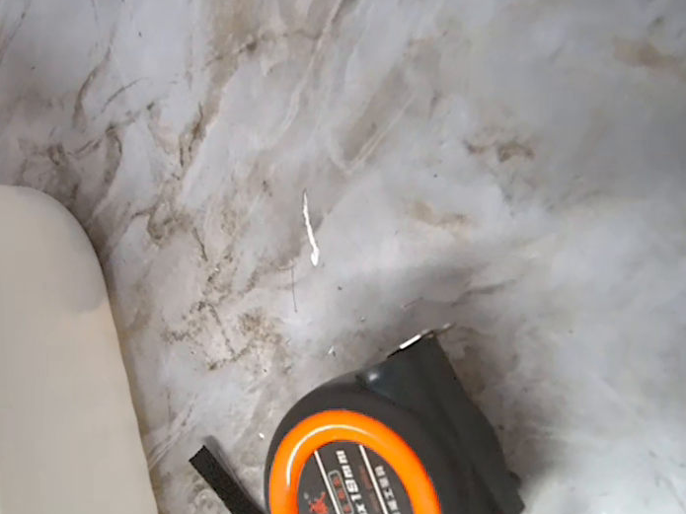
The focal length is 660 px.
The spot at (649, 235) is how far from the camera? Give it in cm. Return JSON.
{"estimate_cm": 13.8}
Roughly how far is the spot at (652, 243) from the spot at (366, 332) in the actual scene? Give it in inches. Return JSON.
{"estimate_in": 2.9}
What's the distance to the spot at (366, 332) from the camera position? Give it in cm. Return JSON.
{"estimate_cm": 18.0}
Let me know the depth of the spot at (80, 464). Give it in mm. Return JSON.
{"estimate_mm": 208}
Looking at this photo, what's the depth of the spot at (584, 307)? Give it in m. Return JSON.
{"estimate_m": 0.147}
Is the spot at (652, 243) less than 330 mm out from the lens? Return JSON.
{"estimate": true}
